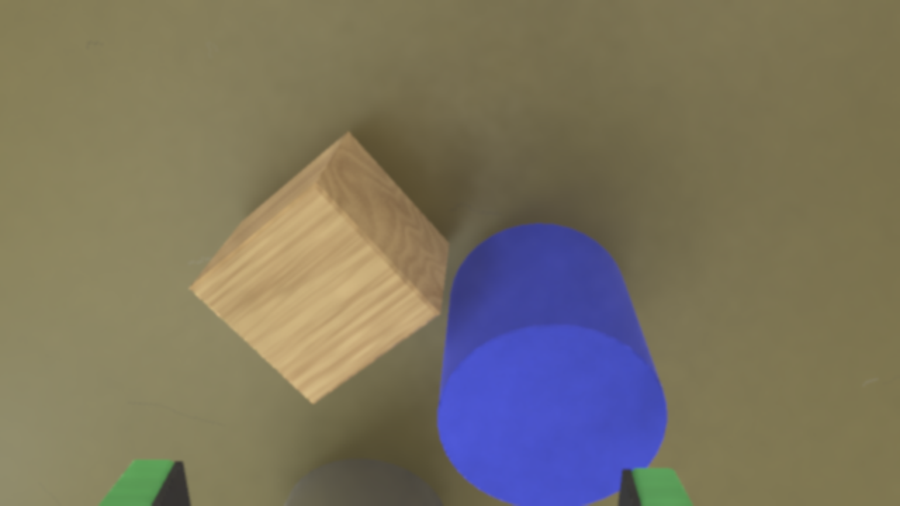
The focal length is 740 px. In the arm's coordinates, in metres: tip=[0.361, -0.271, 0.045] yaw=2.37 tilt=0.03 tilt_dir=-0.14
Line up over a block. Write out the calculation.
Block: pixel (328, 271)
Going straight down, the gripper lands at: (429, 308)
Error right in the picture ~ -0.017 m
Error up in the picture ~ 0.027 m
Picture right, in the arm's axes = (cos(yaw), sin(yaw)) = (cos(2.37), sin(2.37)) = (-0.717, 0.697)
Picture up, in the arm's axes = (-sin(yaw), cos(yaw)) = (-0.697, -0.717)
Move = error right * picture right + error up * picture up = -0.017 * (-0.717, 0.697) + 0.027 * (-0.697, -0.717) = (-0.007, -0.031) m
Target = tip + move = (0.361, -0.271) + (-0.007, -0.031) = (0.354, -0.302) m
Distance to move = sqrt((-0.007)**2 + (-0.031)**2) = 0.032 m
Lined up before the move (within 0.02 m)? 0.032 >= 0.02, so no
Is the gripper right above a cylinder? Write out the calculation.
Cylinder: pixel (546, 371)
Going straight down, the gripper lands at: (429, 308)
Error right in the picture ~ 0.024 m
Error up in the picture ~ 0.014 m (as if seen from straight overhead; perspective puts the point's pixel below the landing spot)
Picture right, in the arm's axes = (cos(yaw), sin(yaw)) = (cos(2.37), sin(2.37)) = (-0.717, 0.697)
Picture up, in the arm's axes = (-sin(yaw), cos(yaw)) = (-0.697, -0.717)
Move = error right * picture right + error up * picture up = 0.024 * (-0.717, 0.697) + 0.014 * (-0.697, -0.717) = (-0.027, 0.007) m
Target = tip + move = (0.361, -0.271) + (-0.027, 0.007) = (0.334, -0.264) m
Distance to move = sqrt((-0.027)**2 + 0.007**2) = 0.028 m
Lined up (within 0.02 m)? 0.028 >= 0.02, so no
